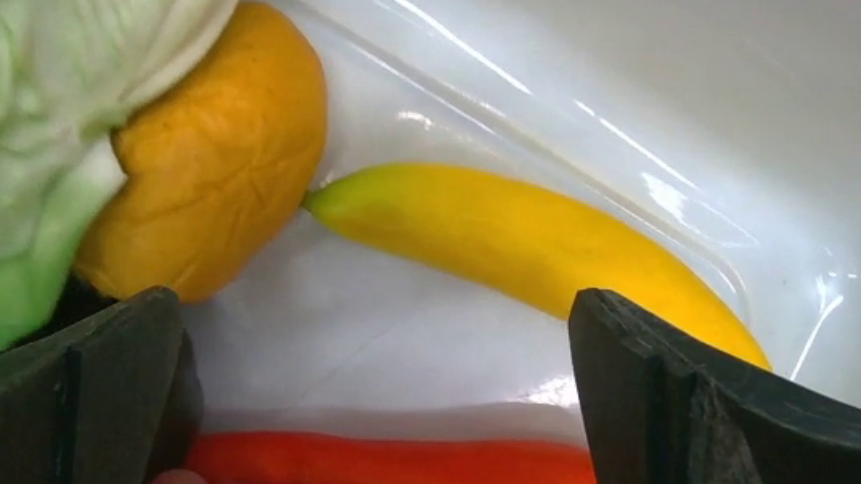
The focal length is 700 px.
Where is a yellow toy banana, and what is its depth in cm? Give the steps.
Pixel: (465, 221)
Endpoints: (348, 176), (743, 325)
Span in pixels = sqrt((743 - 348)^2 + (325 - 176)^2) = 422 px
True span: about 12.3 cm
Depth = focal length * true span / span in pixels = 700 * 12.3 / 422 = 20.4 cm
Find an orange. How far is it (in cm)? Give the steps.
Pixel: (219, 148)
Endpoints: (95, 287), (318, 58)
Span in pixels = sqrt((318 - 95)^2 + (287 - 58)^2) = 320 px
True span: about 8.3 cm
Depth = focal length * true span / span in pixels = 700 * 8.3 / 320 = 18.2 cm
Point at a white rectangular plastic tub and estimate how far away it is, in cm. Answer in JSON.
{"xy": [554, 52], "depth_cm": 21.7}
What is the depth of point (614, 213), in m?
0.231
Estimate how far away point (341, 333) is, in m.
0.228
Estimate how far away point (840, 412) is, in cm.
7.9
